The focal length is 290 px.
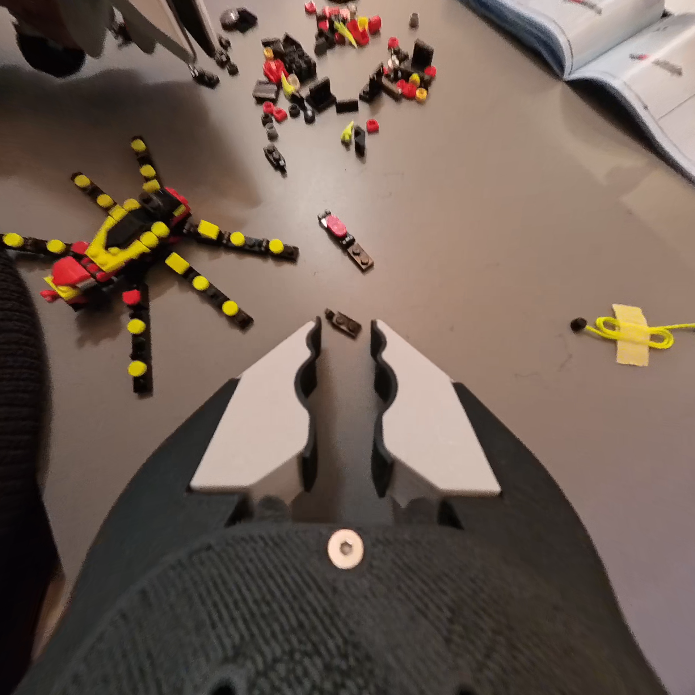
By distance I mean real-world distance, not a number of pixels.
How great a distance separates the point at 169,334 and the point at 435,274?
0.159 metres

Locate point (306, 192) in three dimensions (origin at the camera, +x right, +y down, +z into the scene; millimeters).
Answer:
(-27, -101, 191)

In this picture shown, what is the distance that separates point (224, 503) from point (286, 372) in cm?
4.4

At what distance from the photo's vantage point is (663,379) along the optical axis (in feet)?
0.509

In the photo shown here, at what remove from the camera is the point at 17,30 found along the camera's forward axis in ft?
0.595

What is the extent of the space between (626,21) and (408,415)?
1.126 ft

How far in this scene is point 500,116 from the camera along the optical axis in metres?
0.204

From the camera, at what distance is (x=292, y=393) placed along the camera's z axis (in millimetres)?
88

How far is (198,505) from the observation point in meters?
0.060

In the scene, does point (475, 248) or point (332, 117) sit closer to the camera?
point (475, 248)

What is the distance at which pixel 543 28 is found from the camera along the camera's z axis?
0.203 m

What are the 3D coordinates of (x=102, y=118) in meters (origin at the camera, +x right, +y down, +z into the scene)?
(-0.175, -0.164, 0.209)

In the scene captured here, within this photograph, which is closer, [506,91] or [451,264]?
[451,264]

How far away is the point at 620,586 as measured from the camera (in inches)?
5.16

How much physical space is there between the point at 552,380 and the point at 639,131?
7.58 inches

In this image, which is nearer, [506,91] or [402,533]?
[402,533]

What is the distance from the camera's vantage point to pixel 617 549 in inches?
5.31

